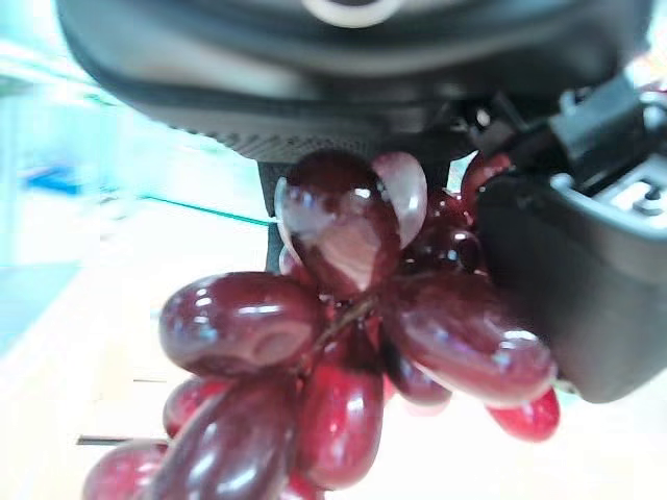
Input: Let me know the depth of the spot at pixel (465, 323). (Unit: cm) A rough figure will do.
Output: 7 centimetres
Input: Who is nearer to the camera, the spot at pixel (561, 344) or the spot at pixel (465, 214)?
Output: the spot at pixel (561, 344)
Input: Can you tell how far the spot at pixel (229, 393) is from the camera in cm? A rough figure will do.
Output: 7 centimetres
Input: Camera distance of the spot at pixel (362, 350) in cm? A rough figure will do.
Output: 8 centimetres
